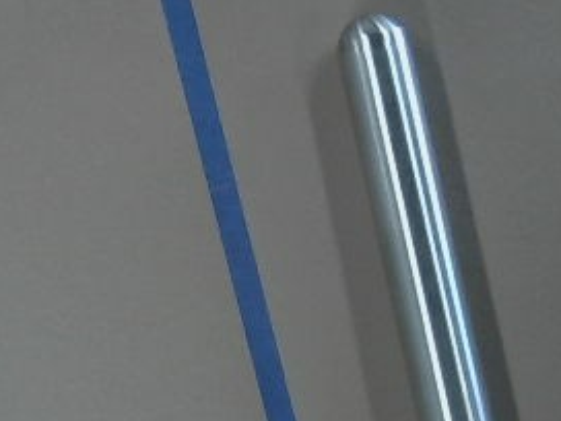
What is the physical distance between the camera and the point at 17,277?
0.329m

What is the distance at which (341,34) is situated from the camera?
13.03 inches

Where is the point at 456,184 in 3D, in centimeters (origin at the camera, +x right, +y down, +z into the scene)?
(6.2, -0.9, 33.9)

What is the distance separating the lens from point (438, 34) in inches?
13.26

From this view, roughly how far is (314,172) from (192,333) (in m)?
0.070

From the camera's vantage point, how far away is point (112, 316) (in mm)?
331

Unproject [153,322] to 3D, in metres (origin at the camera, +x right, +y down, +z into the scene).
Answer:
(-0.044, 0.039, 0.332)

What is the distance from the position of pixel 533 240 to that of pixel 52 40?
7.10 inches

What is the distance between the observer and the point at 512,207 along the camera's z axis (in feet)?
1.116

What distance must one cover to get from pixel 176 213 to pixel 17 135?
0.197ft

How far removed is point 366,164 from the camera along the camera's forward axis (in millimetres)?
327

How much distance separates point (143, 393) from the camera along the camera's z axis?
1.091 feet

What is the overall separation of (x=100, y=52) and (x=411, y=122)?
0.354 ft

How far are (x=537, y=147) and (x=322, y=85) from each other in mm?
78

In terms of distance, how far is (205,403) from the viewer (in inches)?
13.15

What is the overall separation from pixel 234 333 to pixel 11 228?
85 mm

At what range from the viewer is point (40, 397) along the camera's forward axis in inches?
12.99

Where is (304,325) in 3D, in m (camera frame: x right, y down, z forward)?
(0.008, 0.040, 0.336)
